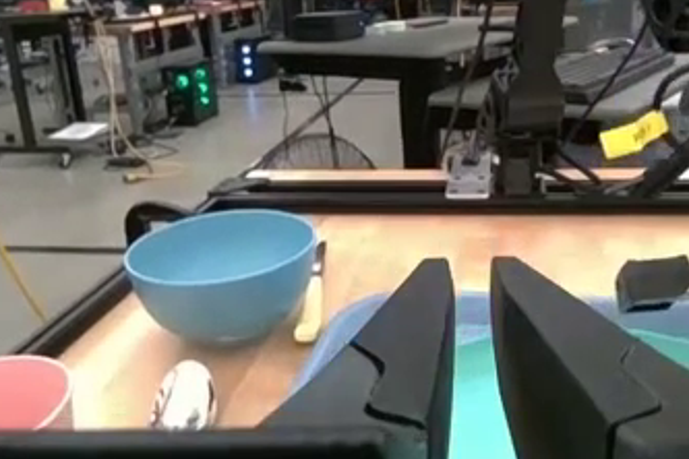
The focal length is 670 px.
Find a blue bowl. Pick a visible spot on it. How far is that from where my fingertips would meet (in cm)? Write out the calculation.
Where the fingertips would meet: at (462, 279), depth ~ 11.0 cm
Blue bowl: at (210, 290), depth ~ 47.8 cm
Forward = object depth - fingertip depth = 47.8 - 11.0 = 36.8 cm
Right of the fingertips ~ -14.6 cm
Down from the fingertips ~ 7.2 cm
Straight-line distance = sqrt(forward**2 + right**2 + down**2) = sqrt(36.8**2 + (-14.6)**2 + 7.2**2) = 40.2 cm
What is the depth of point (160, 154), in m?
4.521
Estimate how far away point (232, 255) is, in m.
0.611
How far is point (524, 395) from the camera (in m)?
0.086
